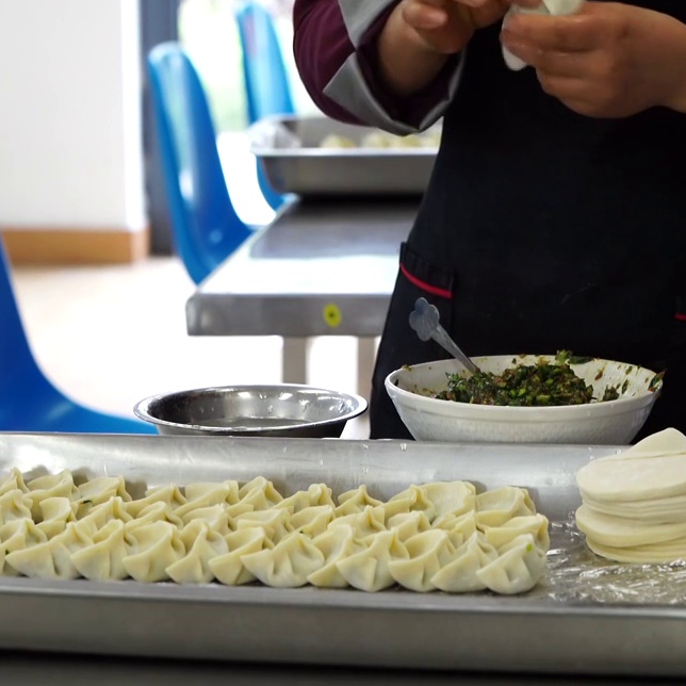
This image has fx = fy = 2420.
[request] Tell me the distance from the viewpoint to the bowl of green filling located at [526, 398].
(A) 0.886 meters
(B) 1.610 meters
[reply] (B) 1.610 meters
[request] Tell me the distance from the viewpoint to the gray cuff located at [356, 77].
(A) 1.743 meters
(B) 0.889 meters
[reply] (A) 1.743 meters
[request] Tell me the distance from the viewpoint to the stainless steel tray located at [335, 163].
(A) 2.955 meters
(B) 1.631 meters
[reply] (A) 2.955 meters
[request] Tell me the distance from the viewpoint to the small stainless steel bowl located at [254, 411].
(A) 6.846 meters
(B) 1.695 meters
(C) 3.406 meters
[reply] (B) 1.695 meters
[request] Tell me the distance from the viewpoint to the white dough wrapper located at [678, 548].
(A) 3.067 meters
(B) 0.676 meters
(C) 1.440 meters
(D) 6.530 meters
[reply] (C) 1.440 meters
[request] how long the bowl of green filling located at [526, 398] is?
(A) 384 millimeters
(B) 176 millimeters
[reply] (B) 176 millimeters
